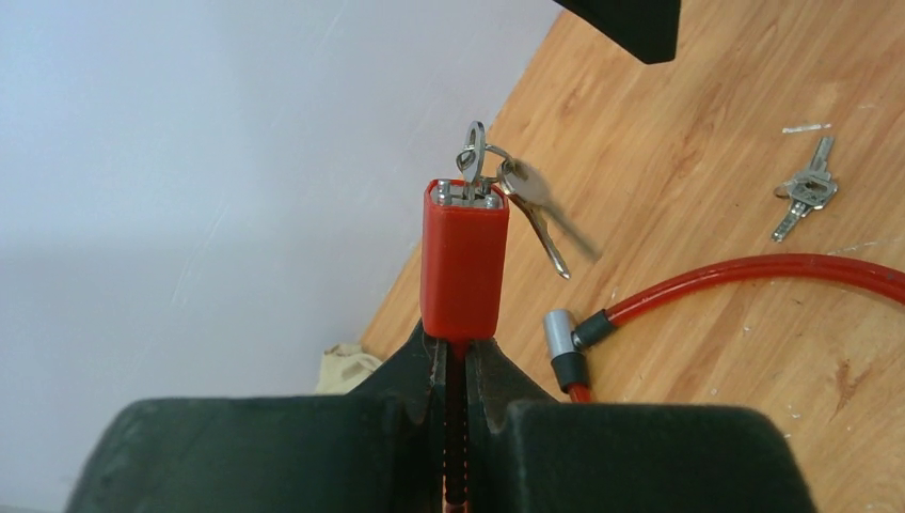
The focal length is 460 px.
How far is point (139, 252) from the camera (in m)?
0.521
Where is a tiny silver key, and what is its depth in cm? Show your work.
Location: (812, 187)
Edge pixels: (792, 179), (823, 206)
Size in pixels = sqrt((823 - 792)^2 + (206 - 179)^2) = 41 px
True size ≈ 2.2 cm
Depth = focal length * true size / size in pixels = 460 * 2.2 / 41 = 24.7 cm
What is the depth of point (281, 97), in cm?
52.9
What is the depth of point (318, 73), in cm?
53.7
